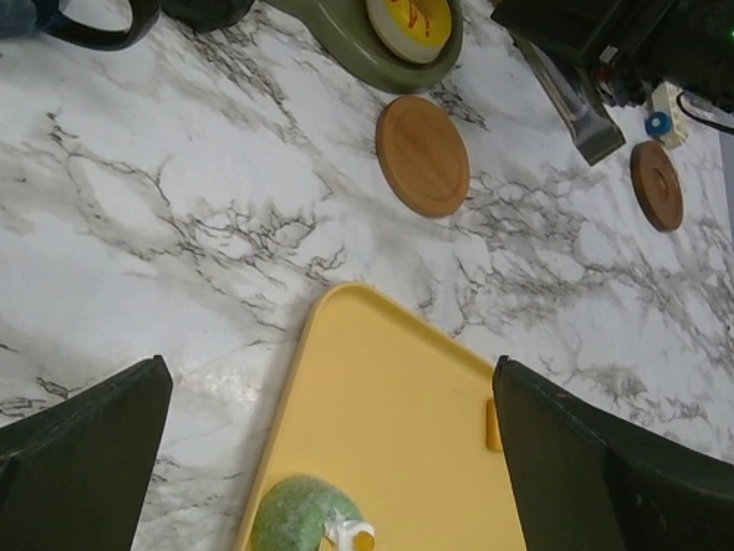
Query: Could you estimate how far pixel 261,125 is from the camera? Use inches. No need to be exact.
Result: roughly 13in
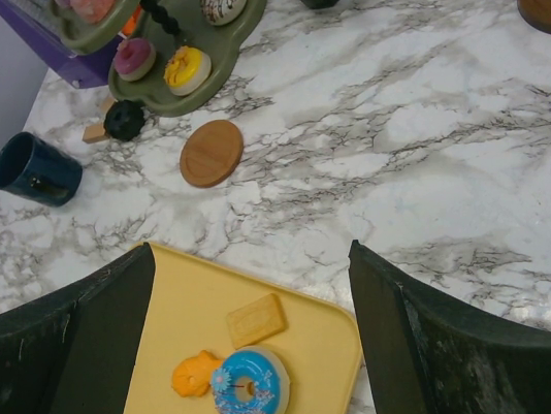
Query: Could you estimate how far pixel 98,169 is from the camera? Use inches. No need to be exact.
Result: roughly 23in
